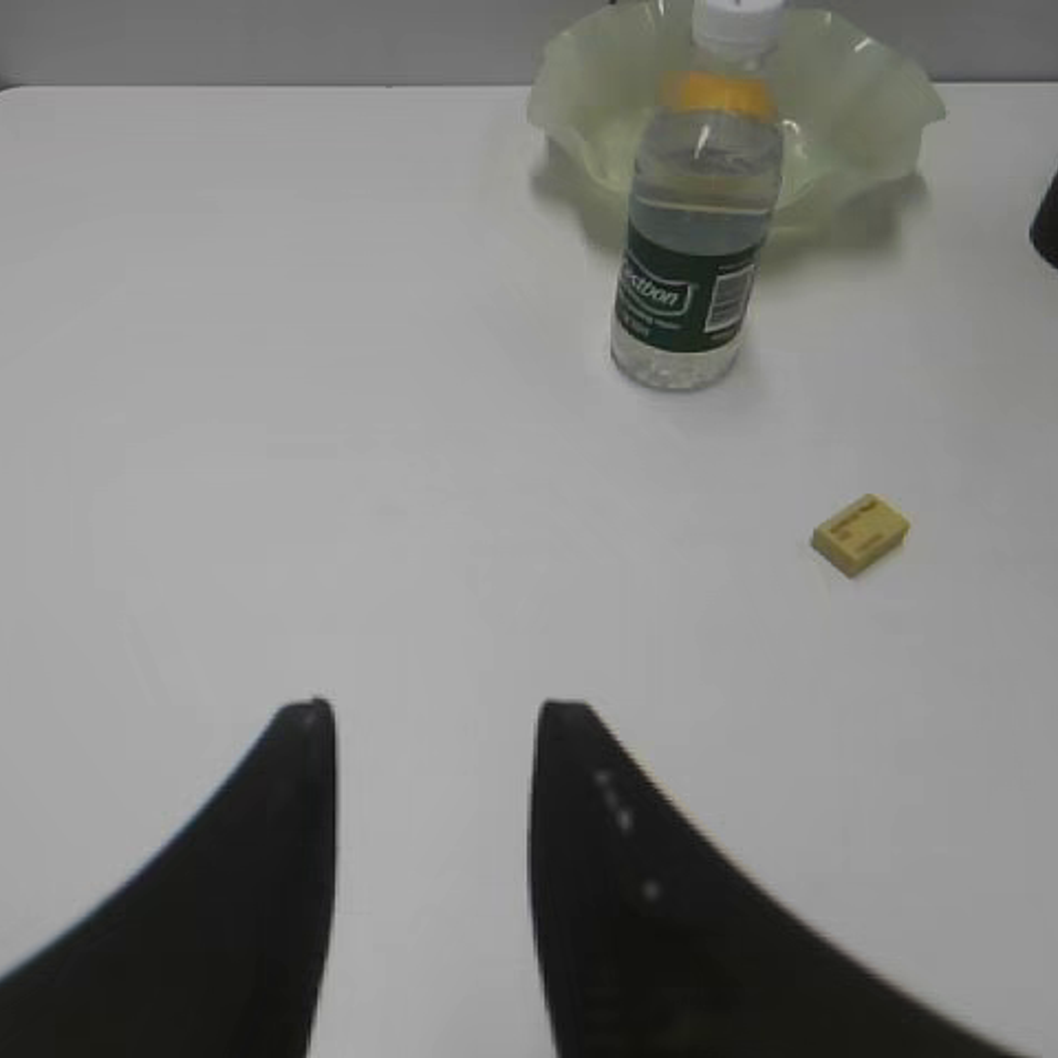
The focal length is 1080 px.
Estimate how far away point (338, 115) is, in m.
0.669
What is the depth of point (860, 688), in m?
0.395
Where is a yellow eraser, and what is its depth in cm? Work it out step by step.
Location: (865, 530)
Edges: (827, 558), (893, 510)
Span in the image = √((893 - 827)² + (558 - 510)²) = 82 px
Real span ≈ 3.4 cm
Distance = focal length × real span / span in the image = 1080 × 3.4 / 82 = 44.8 cm
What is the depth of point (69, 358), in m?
0.523
